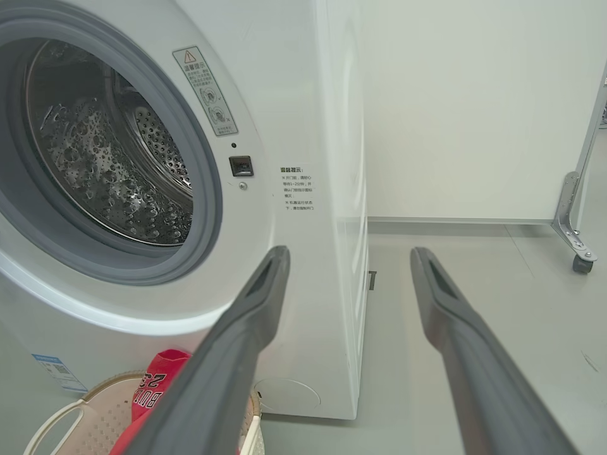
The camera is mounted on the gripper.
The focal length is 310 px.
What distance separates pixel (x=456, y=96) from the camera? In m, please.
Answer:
0.718
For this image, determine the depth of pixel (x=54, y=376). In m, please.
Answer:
0.569
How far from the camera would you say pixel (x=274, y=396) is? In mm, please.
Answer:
467
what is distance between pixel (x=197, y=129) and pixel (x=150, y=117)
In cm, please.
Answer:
42.8
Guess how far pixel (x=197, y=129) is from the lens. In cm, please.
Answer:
29.0
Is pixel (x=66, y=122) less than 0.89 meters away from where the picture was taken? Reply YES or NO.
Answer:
YES
